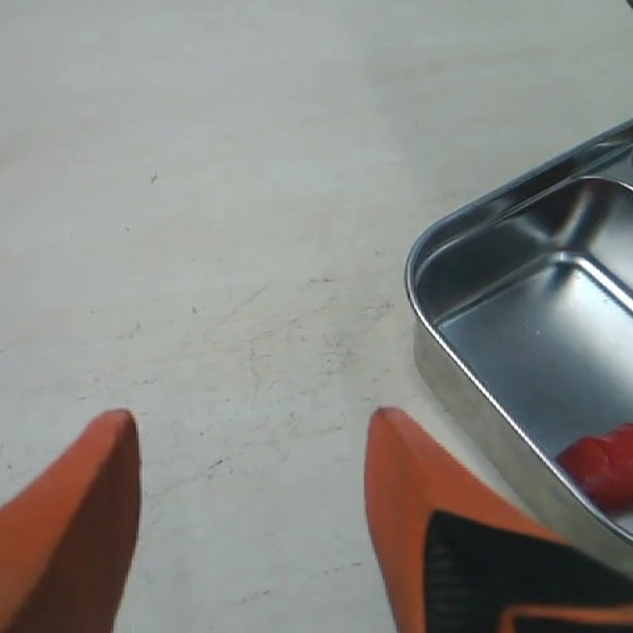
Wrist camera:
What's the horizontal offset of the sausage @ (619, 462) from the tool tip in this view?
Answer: From here, 13.5 cm to the right.
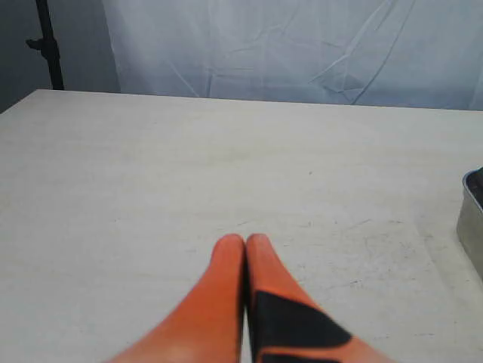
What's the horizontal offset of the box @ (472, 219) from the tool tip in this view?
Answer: From here, 21.6 cm to the right.
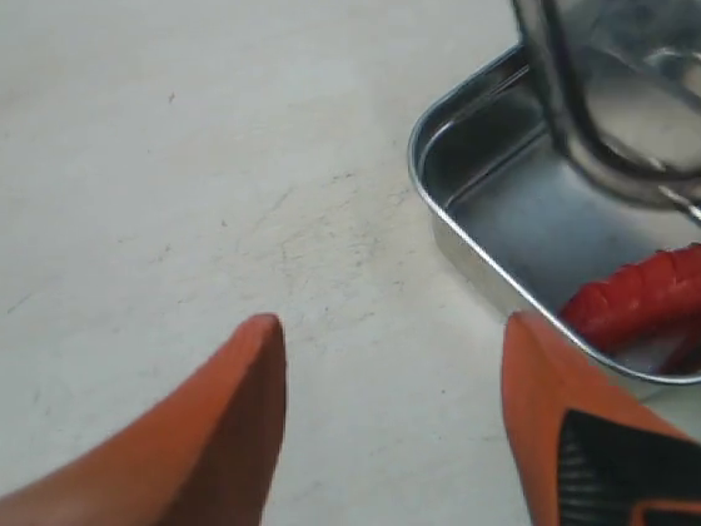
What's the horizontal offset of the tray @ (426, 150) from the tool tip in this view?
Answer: From here, 1.6 cm to the right.
